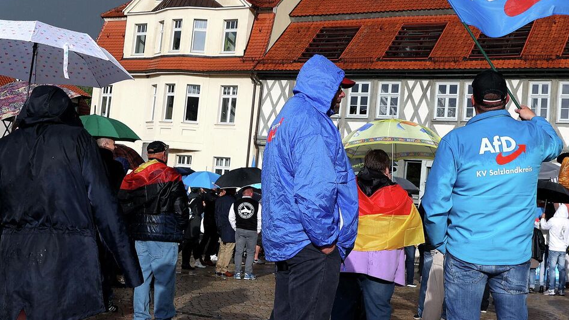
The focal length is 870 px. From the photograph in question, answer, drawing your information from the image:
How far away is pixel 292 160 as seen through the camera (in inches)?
193

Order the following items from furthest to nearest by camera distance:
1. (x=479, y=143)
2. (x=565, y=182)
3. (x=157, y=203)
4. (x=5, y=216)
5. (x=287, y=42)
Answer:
(x=287, y=42)
(x=157, y=203)
(x=565, y=182)
(x=479, y=143)
(x=5, y=216)

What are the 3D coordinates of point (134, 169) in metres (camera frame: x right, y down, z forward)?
(-1.64, 0.10, 9.42)

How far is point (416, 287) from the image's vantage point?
17.6 metres

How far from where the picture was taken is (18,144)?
4241 millimetres

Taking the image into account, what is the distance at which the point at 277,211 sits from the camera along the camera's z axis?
4.92 m

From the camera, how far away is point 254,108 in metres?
36.4

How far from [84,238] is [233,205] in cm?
1212

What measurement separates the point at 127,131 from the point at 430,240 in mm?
7749

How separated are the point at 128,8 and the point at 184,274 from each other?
85.0 ft

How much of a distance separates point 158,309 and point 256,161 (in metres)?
27.5

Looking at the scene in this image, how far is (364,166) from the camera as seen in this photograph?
865 centimetres

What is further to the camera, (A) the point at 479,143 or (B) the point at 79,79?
(B) the point at 79,79

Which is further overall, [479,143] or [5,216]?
[479,143]

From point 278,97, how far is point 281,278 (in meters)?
31.1

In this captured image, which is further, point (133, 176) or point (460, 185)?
point (133, 176)

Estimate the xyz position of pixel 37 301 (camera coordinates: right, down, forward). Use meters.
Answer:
(-1.16, 0.66, 4.09)

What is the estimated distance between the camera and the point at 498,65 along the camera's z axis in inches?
1229

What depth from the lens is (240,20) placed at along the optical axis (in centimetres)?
3788

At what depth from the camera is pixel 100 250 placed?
14.0ft

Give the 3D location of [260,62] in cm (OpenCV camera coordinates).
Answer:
(-100, -408, 3627)

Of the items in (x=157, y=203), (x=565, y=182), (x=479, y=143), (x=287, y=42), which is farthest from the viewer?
(x=287, y=42)

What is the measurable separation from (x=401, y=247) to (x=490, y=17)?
2775 mm
